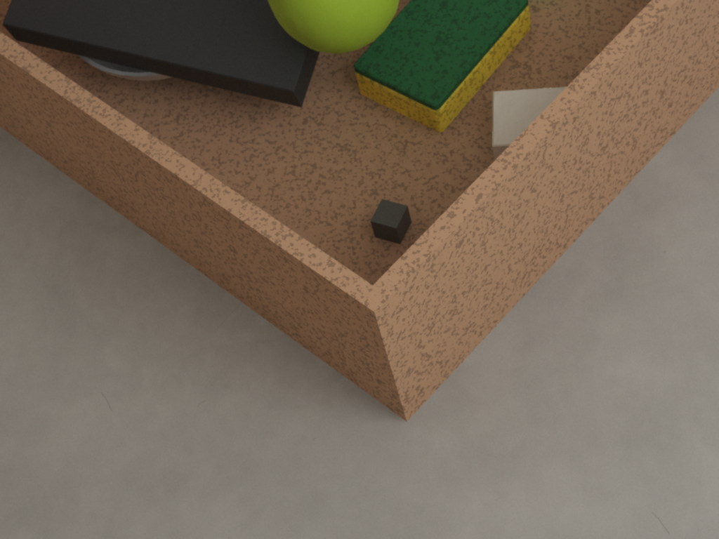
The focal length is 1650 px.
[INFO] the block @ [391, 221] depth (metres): 1.00
